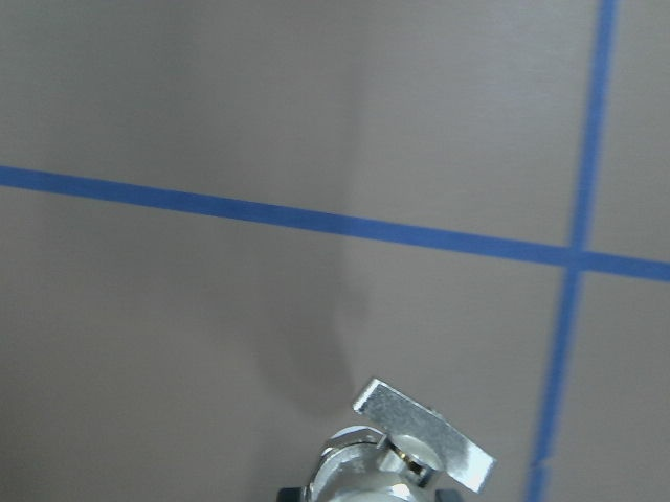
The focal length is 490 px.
Point (536, 85) sits 244 millimeters from the camera.
Point (311, 302) sits 243 millimeters from the camera.
The photo places point (113, 475) at a depth of 245 millimeters.
Measured in 3D, the distance from point (209, 384) to point (536, 85) is 222 millimeters.
Point (209, 384) has a depth from the camera of 243 millimeters.
From where the picture was taken, point (594, 415) is about 244 millimeters away.
The distance from the camera to point (459, 64) comes out to 244 millimeters.
Point (113, 475) lies at a distance from point (594, 415) of about 244 millimeters.
